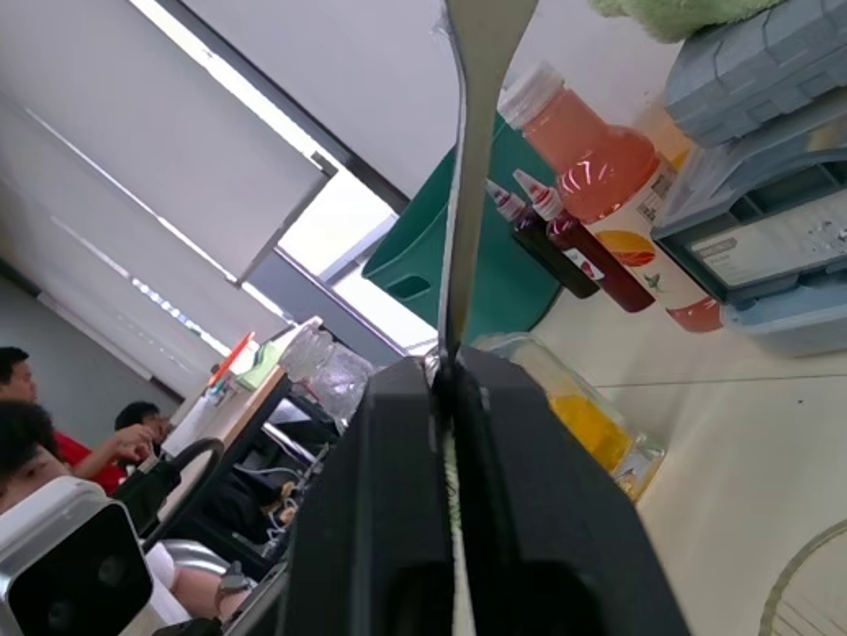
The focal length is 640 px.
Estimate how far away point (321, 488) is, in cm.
7.1
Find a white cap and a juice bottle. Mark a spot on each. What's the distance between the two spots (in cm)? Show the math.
White cap: pixel (533, 90), depth ≈ 38.0 cm
Juice bottle: pixel (613, 177), depth ≈ 38.0 cm
Gap across the image ≈ 7.0 cm
Depth gap = 38.0 − 38.0 = 0.0 cm
Straight-line distance = √(gap across the image² + depth gap²) = √(7.0² + 0.0²) = 7.0 cm
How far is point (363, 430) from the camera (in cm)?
7.4
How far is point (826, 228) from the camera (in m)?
0.29
